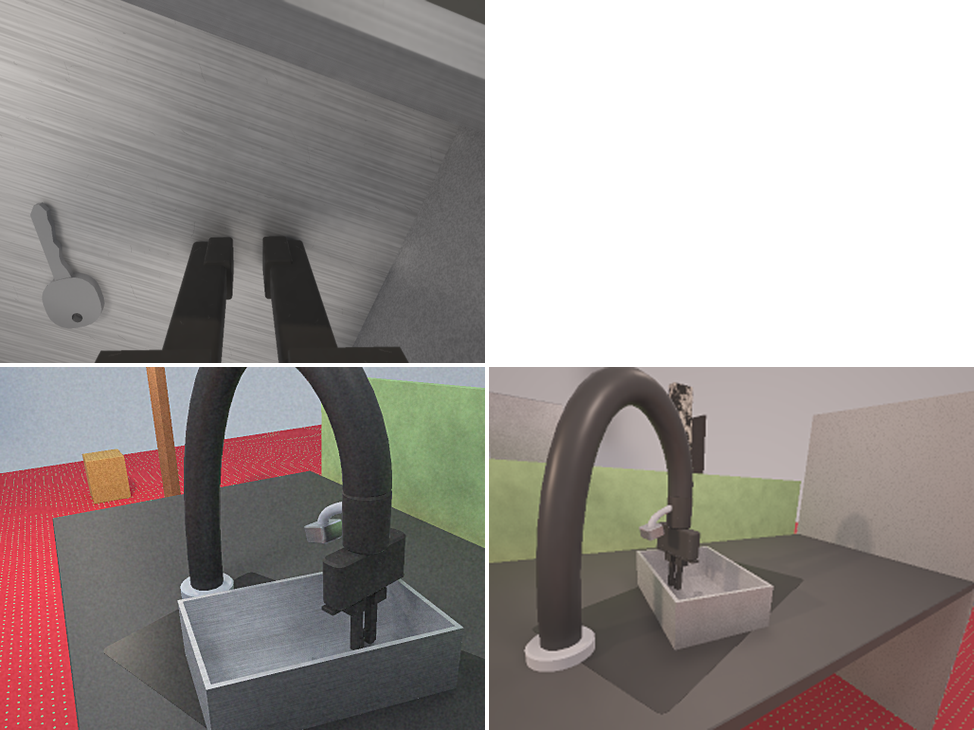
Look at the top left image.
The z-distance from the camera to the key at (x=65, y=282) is 14.4cm.
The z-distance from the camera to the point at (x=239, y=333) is 15.6cm.
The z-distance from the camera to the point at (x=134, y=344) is 15.6cm.
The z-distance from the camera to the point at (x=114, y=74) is 12.9cm.
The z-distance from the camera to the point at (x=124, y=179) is 13.8cm.
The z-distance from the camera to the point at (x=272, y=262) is 12.6cm.
